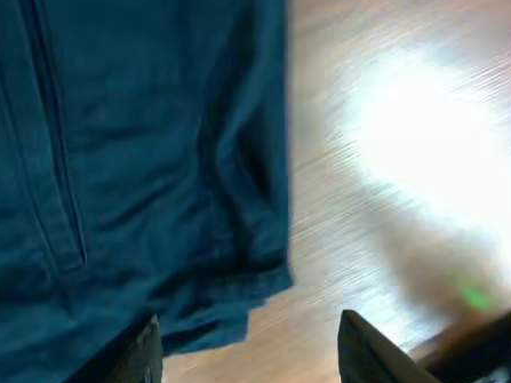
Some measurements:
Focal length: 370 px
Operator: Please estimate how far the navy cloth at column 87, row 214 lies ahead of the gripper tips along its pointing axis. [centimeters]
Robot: Approximately 10 centimeters.
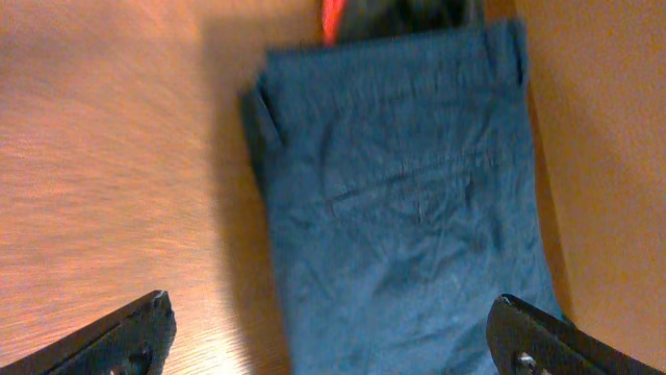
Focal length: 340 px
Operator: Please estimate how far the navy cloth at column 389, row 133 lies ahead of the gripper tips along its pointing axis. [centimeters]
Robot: Approximately 17 centimeters.
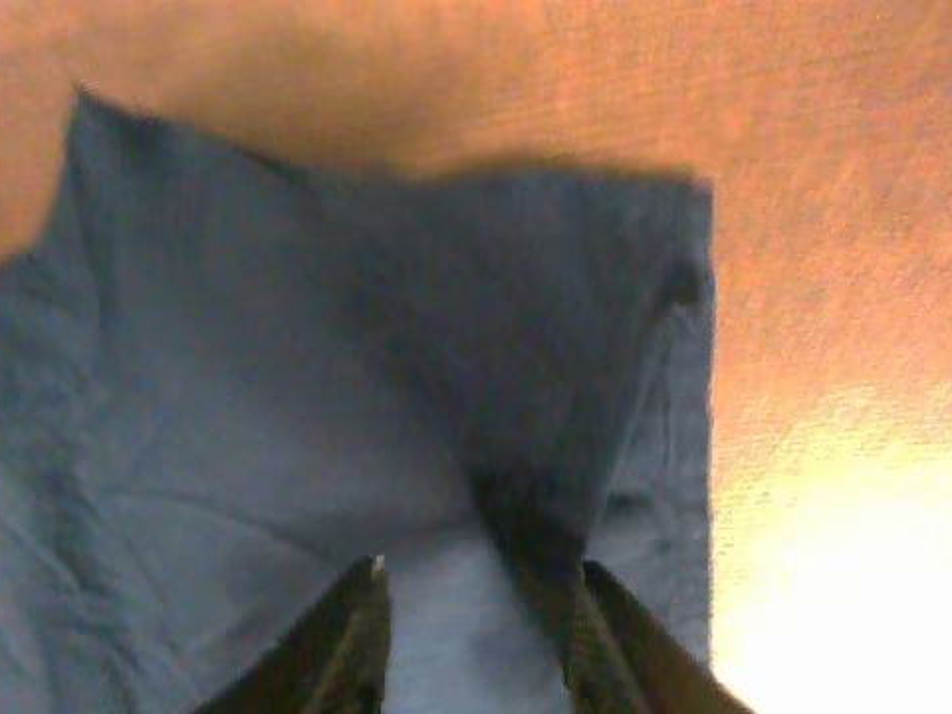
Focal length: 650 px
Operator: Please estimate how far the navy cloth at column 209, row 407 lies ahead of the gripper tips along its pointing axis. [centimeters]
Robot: Approximately 15 centimeters.
